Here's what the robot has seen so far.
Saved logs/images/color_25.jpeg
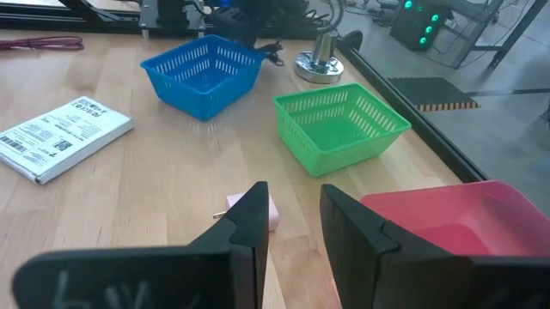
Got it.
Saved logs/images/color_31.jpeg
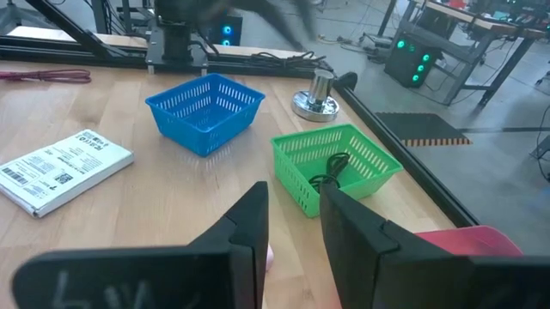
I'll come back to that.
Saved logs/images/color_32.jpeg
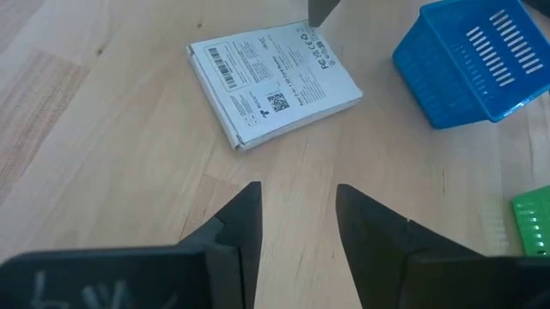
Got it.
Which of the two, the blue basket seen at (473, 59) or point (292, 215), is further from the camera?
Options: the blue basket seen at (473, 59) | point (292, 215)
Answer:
the blue basket seen at (473, 59)
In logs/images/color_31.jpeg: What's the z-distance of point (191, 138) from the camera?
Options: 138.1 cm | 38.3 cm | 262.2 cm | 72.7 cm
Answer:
38.3 cm
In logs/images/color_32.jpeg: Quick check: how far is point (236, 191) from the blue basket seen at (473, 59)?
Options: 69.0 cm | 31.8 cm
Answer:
31.8 cm
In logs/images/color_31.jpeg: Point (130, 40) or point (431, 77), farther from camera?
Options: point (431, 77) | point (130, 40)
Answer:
point (431, 77)
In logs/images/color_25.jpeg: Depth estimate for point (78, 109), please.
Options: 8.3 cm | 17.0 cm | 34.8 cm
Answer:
34.8 cm
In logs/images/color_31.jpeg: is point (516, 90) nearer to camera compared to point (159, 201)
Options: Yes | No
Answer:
No
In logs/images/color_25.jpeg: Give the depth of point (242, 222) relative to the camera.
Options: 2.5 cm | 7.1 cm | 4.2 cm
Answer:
7.1 cm
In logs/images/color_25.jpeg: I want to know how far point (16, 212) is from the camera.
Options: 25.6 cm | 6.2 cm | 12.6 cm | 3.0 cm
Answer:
25.6 cm
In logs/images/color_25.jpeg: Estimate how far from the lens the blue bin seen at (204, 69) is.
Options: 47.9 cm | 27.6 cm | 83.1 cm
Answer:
47.9 cm
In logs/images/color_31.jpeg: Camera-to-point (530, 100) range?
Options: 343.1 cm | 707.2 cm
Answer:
343.1 cm
